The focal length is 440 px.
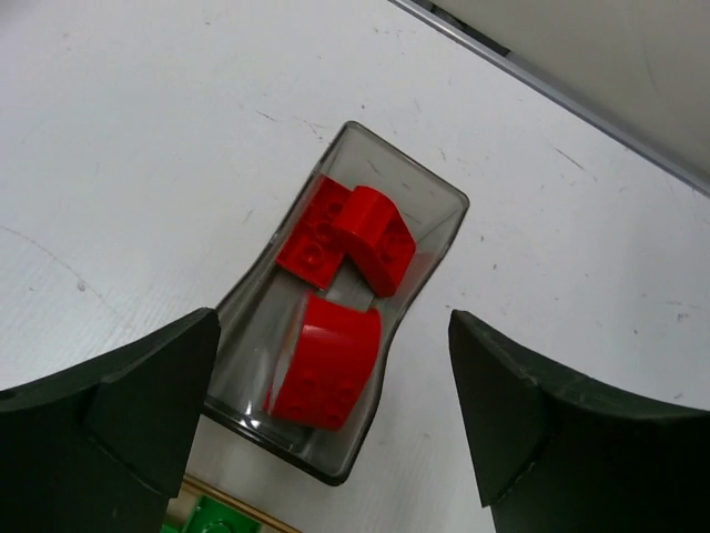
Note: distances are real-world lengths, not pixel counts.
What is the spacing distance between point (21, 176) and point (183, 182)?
0.270 feet

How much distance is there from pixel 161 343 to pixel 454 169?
27.0 centimetres

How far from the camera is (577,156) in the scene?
377mm

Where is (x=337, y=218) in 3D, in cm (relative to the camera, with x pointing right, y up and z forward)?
(-0.5, 2.8, 23.0)

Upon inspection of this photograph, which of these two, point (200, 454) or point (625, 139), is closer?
point (200, 454)

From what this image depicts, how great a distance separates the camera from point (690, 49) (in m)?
0.405

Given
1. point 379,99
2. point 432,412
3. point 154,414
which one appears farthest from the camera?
point 379,99

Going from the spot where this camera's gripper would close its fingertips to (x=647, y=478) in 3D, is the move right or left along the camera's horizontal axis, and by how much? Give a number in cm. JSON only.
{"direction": "right", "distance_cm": 4.3}

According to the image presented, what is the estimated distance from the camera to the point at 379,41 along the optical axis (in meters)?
0.350

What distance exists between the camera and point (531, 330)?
0.300 metres

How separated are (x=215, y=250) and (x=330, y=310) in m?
0.098

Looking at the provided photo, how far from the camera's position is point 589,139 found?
0.390 metres

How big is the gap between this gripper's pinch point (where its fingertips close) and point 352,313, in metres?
0.042

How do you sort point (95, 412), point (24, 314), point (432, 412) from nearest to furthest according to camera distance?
point (95, 412), point (24, 314), point (432, 412)

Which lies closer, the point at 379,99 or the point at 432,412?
the point at 432,412

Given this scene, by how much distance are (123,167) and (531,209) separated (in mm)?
288

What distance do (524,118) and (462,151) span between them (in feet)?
0.269

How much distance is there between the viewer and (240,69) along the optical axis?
29.9 cm

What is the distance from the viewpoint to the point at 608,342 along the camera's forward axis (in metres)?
0.317

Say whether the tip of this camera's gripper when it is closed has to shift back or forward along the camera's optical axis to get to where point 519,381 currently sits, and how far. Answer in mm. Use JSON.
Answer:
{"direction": "back", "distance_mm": 62}

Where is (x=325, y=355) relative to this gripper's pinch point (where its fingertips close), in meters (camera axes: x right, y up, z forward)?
(-0.003, -0.018, 0.029)

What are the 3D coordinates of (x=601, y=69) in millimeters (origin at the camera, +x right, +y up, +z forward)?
(266, 210, 449)

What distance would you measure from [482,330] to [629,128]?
470 mm

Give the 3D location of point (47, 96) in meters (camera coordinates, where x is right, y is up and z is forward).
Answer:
(-0.174, 0.101, 0.250)

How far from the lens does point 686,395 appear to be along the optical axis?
1.058 ft

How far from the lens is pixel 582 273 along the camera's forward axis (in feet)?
1.090

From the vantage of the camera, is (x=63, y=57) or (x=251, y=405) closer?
(x=251, y=405)
